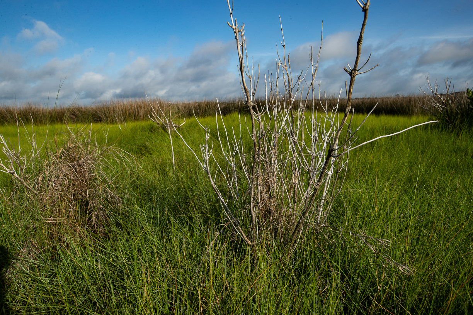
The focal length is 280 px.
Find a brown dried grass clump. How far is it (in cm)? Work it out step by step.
Location: (78, 183)
Edges: (73, 131), (80, 227)
Size in pixels = √((80 - 73)² + (227 - 131)²) = 96 px
Real size ≈ 68.0 cm
Depth = focal length · real size / size in pixels = 280 · 68.0 / 96 = 198.3 cm
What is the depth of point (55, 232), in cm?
174.6
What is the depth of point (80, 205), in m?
1.996
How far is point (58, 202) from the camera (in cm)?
190.5
